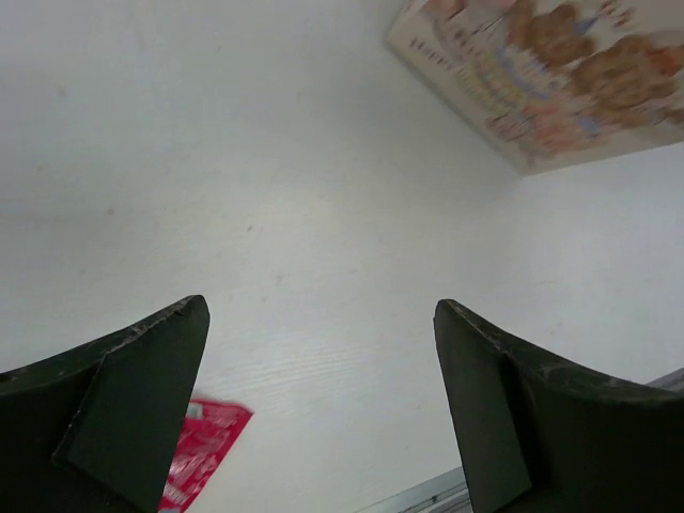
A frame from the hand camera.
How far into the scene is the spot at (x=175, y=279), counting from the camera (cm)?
Roughly 29.4 centimetres.
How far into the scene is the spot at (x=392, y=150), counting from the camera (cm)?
Roughly 37.8 centimetres.
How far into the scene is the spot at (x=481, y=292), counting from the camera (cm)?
Roughly 41.6 centimetres.
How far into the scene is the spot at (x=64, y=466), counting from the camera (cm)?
Roughly 7.4 centimetres.
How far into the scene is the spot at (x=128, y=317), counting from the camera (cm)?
Roughly 28.0 centimetres.
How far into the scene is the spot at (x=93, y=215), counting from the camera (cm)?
Roughly 27.4 centimetres.
